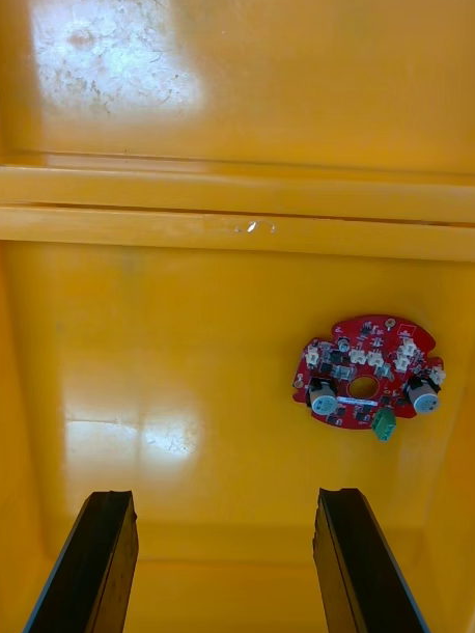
[request] Is it the board at (x=369, y=375) or the spot at pixel (x=422, y=599) that's closer to the camera?
A) the board at (x=369, y=375)
B) the spot at pixel (x=422, y=599)
[reply] A
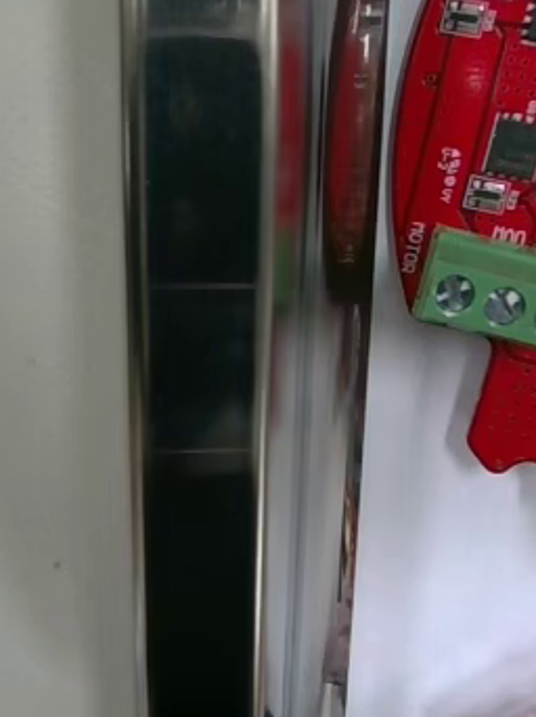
[request] Is it the spot at pixel (x=480, y=678) or the spot at pixel (x=227, y=114) that's closer to the camera?
A) the spot at pixel (x=480, y=678)
B) the spot at pixel (x=227, y=114)
[reply] B
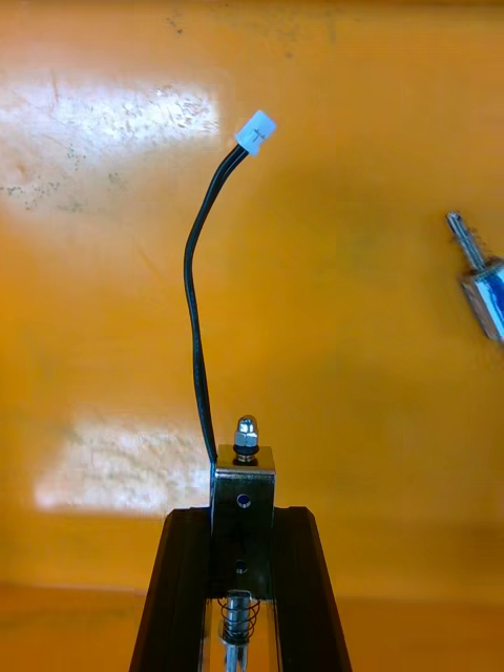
[request] Is it the white plug at (x=255, y=132) or the spot at pixel (x=170, y=580) that's closer to the camera?
A) the white plug at (x=255, y=132)
B) the spot at pixel (x=170, y=580)
[reply] B
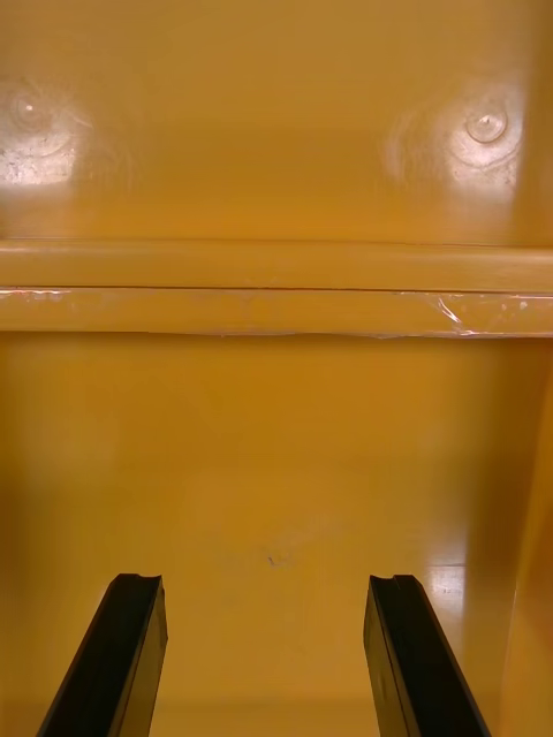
[request] Is it the spot at pixel (x=508, y=258) or the bin floor at (x=278, y=462) that's closer to the camera?
A) the bin floor at (x=278, y=462)
B) the spot at pixel (x=508, y=258)
[reply] B
